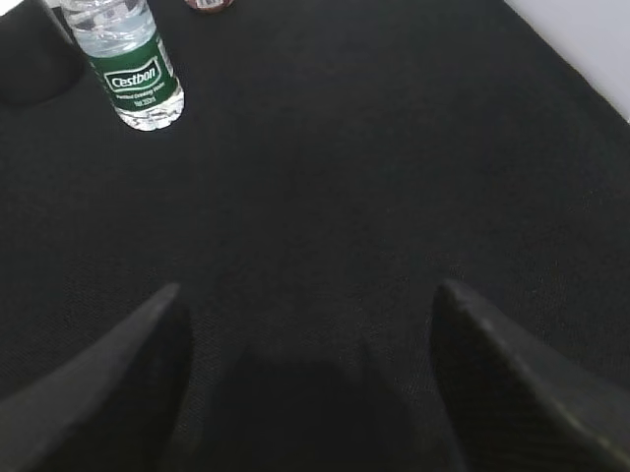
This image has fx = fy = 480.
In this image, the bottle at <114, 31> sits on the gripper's left.
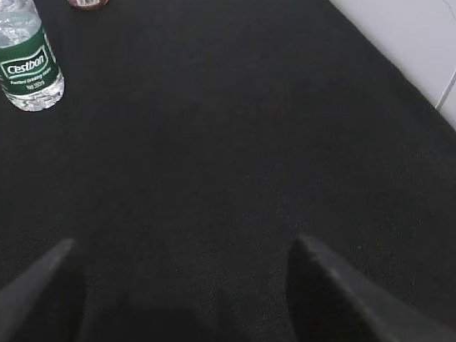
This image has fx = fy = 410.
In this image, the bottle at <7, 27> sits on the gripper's left.
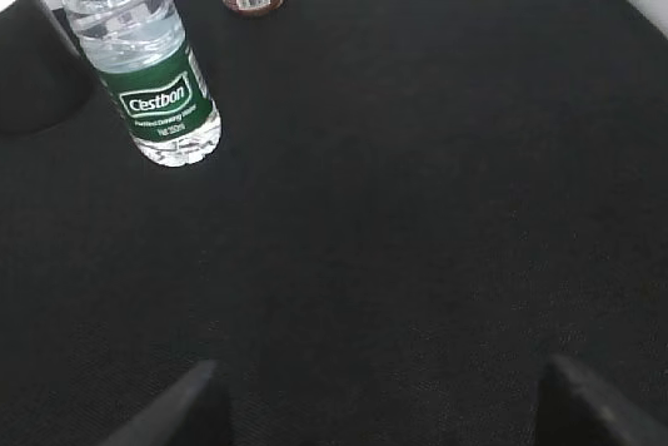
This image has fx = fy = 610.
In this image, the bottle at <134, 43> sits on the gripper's left.
